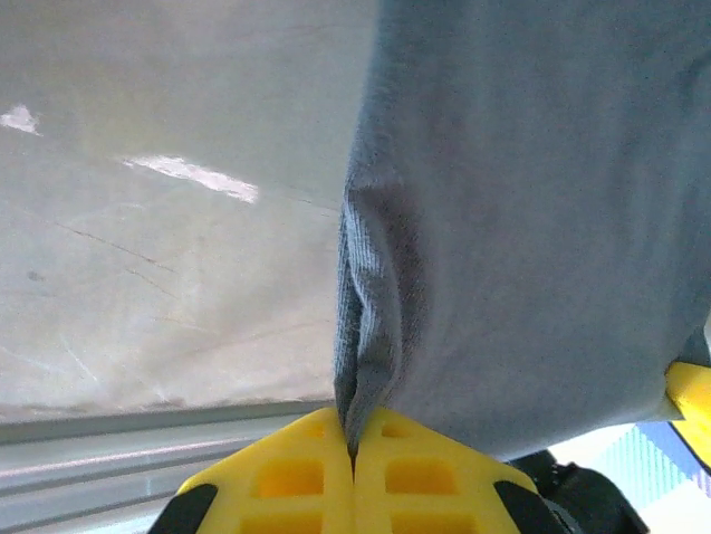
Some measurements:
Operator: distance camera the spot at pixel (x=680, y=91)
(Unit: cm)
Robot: It's 17 cm away.
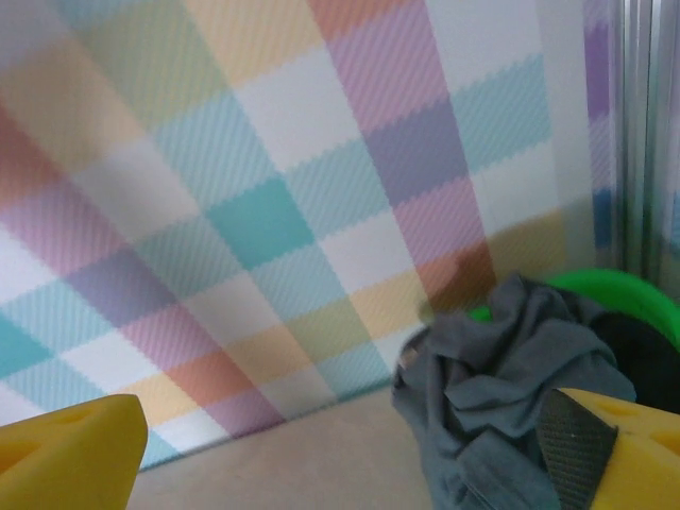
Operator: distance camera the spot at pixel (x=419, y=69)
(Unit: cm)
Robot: It's 37 cm away.
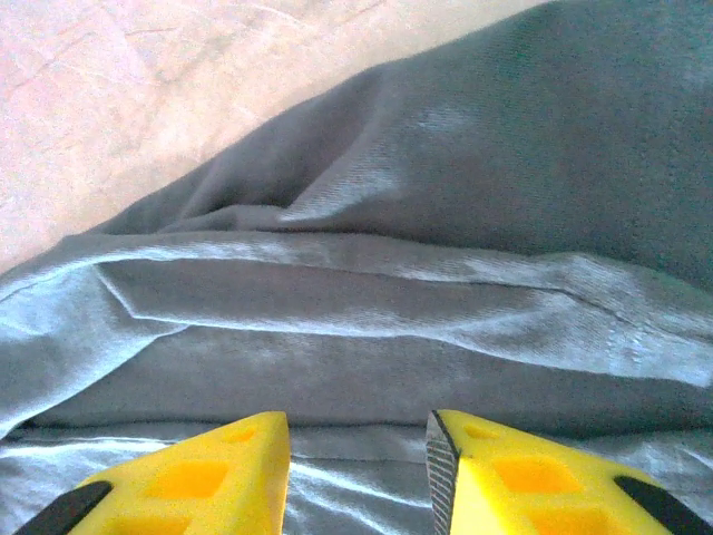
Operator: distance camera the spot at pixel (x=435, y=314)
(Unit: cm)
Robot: It's 12 cm away.
